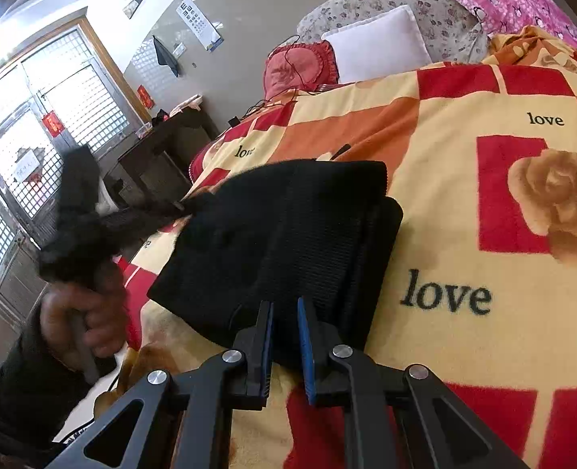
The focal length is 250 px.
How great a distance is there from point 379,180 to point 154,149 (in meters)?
1.896

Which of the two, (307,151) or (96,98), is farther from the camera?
(96,98)

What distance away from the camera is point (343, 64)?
74.2 cm

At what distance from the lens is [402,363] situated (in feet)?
0.336

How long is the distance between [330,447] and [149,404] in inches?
3.29

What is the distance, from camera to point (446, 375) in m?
0.086

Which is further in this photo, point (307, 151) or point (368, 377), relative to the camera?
point (307, 151)

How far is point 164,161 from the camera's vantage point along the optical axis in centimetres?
234.5

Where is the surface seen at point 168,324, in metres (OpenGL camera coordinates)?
(-0.119, -0.087, -0.212)

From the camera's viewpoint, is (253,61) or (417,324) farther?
(253,61)

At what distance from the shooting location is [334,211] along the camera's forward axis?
0.143m

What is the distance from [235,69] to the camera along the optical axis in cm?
144.9

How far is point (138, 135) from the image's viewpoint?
1803 millimetres

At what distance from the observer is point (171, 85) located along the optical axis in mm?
1788

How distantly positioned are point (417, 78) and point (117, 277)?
435 mm

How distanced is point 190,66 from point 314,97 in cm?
181.3

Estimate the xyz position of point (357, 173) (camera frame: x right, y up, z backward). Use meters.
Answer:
(0.043, 0.038, -0.146)

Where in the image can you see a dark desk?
(159,148)
